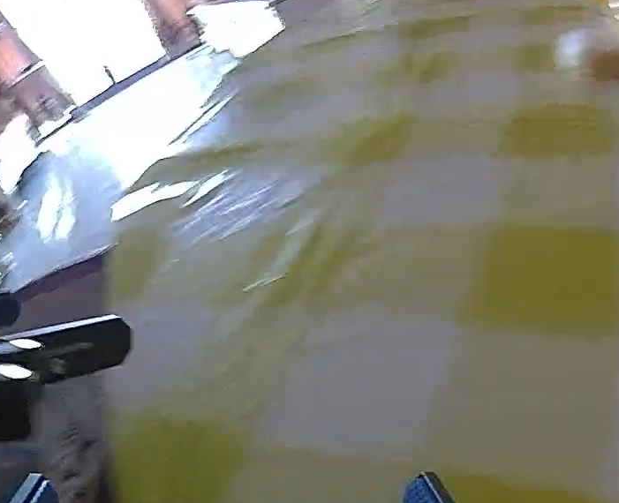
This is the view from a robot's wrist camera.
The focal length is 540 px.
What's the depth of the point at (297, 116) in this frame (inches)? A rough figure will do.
16in

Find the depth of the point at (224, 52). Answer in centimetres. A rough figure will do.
434cm

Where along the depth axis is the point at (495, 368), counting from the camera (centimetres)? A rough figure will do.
17cm

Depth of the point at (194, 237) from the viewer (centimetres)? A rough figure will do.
31cm

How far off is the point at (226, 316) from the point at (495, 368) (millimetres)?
123mm

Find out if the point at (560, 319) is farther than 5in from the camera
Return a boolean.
True

